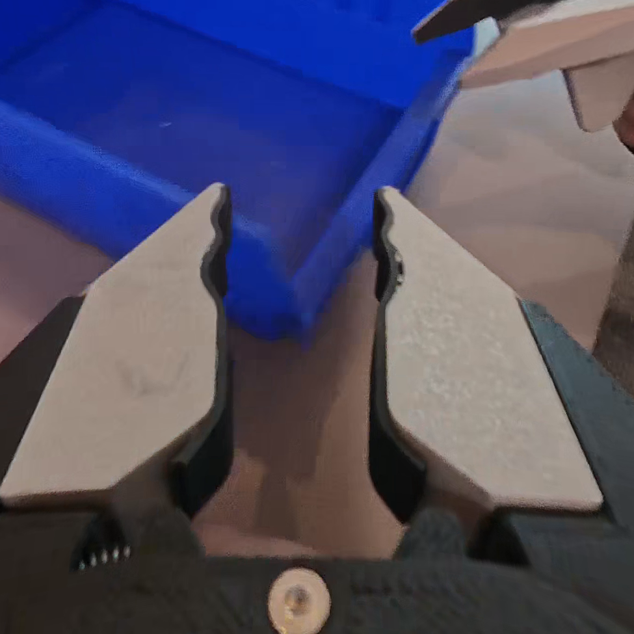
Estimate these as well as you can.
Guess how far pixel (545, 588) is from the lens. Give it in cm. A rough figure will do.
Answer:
6 cm, roughly.
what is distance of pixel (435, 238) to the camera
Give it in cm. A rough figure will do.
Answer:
It's roughly 11 cm from the lens.
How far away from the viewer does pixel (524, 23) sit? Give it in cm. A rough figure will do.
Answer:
Estimated at 18 cm.
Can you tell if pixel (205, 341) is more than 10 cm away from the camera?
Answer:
No
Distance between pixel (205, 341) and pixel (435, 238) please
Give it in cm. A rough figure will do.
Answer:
Looks like 5 cm.
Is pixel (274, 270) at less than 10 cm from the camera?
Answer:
No
